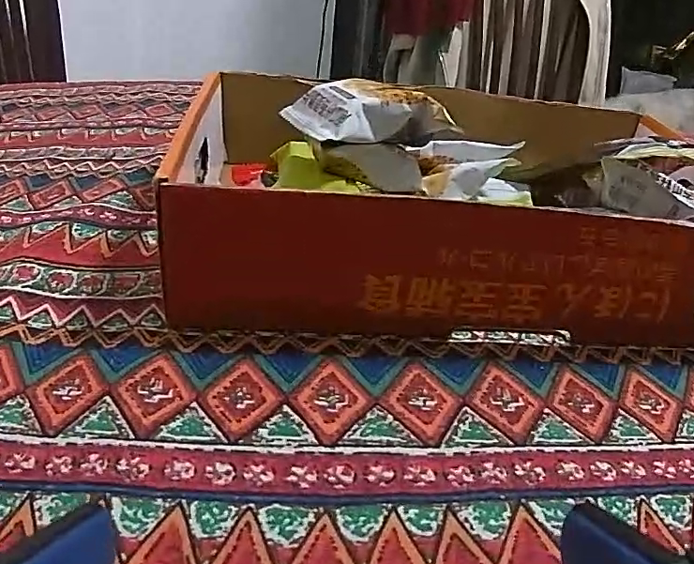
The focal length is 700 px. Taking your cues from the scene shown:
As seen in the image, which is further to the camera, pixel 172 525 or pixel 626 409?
pixel 626 409

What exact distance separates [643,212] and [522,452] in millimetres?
169

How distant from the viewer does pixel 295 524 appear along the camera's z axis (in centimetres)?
21.9

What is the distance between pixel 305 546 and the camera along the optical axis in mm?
211

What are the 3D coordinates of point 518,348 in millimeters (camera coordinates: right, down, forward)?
(81, 31, 324)

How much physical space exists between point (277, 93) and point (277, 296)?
22.5cm

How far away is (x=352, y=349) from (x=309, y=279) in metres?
0.037

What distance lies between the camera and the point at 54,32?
1.124m

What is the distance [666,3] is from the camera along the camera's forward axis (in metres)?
3.446

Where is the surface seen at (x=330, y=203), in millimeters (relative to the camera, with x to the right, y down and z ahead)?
(-7, -32, 284)

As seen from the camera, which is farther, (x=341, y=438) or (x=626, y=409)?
(x=626, y=409)

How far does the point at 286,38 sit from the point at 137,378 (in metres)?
1.831

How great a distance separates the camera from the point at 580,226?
0.971 feet

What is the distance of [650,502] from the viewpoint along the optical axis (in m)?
0.239

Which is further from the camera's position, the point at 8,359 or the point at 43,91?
the point at 43,91

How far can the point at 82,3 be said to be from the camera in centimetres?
138.5

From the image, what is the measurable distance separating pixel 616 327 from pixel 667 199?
0.261ft

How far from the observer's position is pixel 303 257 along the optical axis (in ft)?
0.974

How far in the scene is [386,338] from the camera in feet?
1.054

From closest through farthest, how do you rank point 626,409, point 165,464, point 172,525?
1. point 172,525
2. point 165,464
3. point 626,409

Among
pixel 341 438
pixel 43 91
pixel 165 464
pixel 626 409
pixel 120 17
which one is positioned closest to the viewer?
pixel 165 464

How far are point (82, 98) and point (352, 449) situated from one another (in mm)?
551

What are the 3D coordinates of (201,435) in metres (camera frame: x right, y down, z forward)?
(-0.054, 0.057, 0.253)
